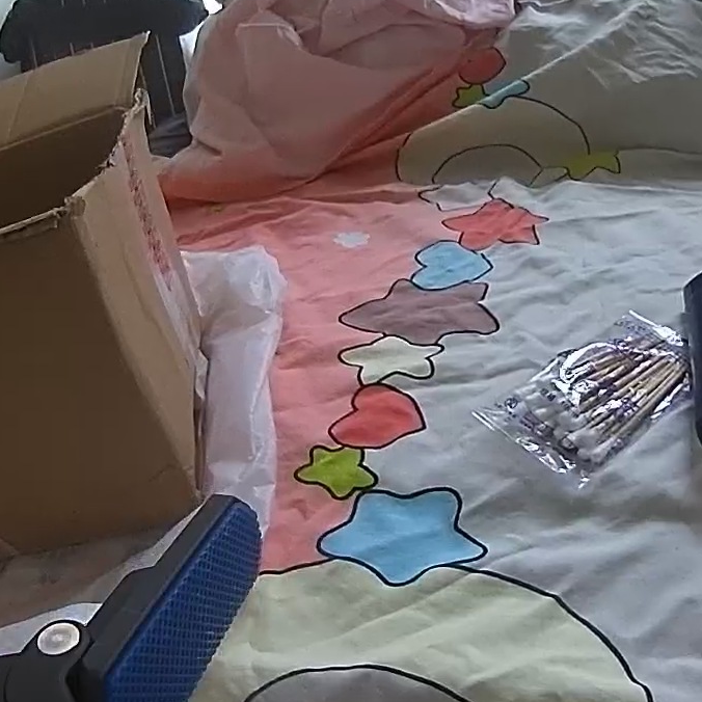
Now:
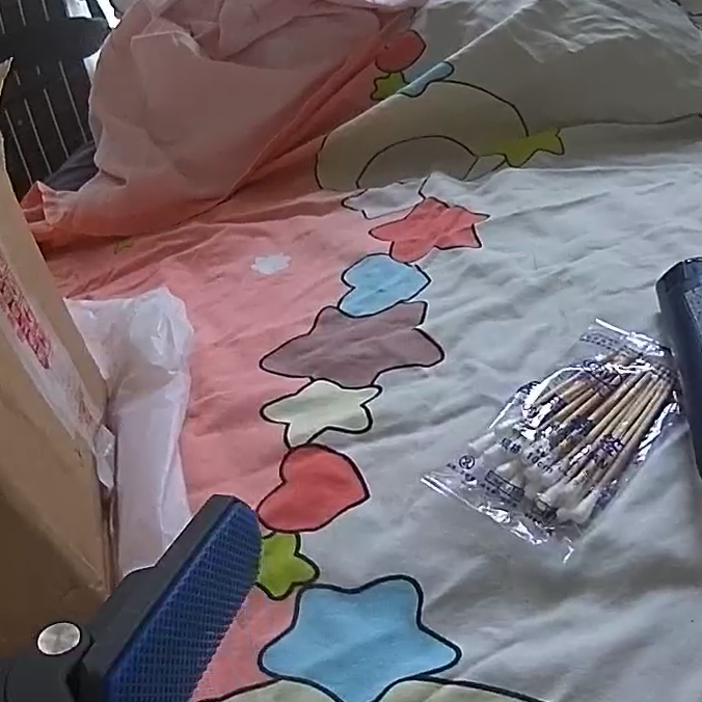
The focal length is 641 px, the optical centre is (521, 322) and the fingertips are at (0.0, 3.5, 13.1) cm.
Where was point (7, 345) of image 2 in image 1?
[147, 264]
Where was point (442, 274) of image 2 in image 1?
[503, 263]
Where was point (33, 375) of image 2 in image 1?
[162, 294]
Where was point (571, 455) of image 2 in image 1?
[595, 409]
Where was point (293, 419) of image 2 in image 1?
[366, 363]
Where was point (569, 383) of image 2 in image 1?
[601, 355]
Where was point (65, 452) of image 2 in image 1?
[179, 360]
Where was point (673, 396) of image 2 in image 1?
[685, 377]
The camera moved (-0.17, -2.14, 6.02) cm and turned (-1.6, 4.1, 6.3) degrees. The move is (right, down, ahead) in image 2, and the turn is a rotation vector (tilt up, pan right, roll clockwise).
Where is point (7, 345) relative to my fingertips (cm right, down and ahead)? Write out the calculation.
Match in image 1: (147, 264)
Lens distortion: too large to triangulate
Depth ≈ 17.2 cm
Right of the camera ≈ -18.1 cm
Down from the camera ≈ 0.8 cm
From the fingertips = (right, down, depth) − fingertips = (-18.1, 0.8, 17.2) − (0.0, 3.5, 13.1) = (-18.1, -2.7, 4.1) cm
Would closing now pinch that exact spot? no
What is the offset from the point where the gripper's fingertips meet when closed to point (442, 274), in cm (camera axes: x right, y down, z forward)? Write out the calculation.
Match in image 1: (503, 263)
Lens distortion: small
Corrected for the turn = (503, 263) rotated by (1.6, -4.1, -6.3) degrees = (449, 249)
Disparity in y = 249 − 274 = -25 px
Pixels from centre = 249 − 322 = -73 px
Depth = (focal length × move down − pixels from centre × move ahead) / disparity = (641 × (-2.14) − (-73) × 6.02) / (-25) = (-1371.74 − (-439.46)) / (-25) = -932.28 / (-25) = 37.3 cm
Right of the camera = (x − centre x) × depth / focal length = (442 − 521) × 37.3 / 641 = -4.6 cm
Down from the camera = (y − centre y) × depth / focal length = (274 − 322) × 37.3 / 641 = -2.8 cm
From the fingertips = (right, down, depth) − fingertips = (-4.6, -2.8, 37.3) − (0.0, 3.5, 13.1) = (-4.6, -6.3, 24.2) cm
Would closing now pinch that exact spot? no
